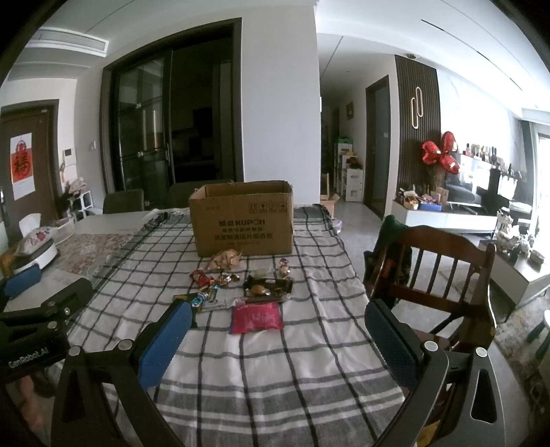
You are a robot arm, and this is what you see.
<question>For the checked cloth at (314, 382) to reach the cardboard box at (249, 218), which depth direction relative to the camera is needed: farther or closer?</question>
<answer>farther</answer>
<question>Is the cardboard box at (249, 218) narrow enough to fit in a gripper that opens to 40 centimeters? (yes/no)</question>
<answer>Yes</answer>
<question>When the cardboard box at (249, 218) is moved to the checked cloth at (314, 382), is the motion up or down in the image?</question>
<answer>down</answer>
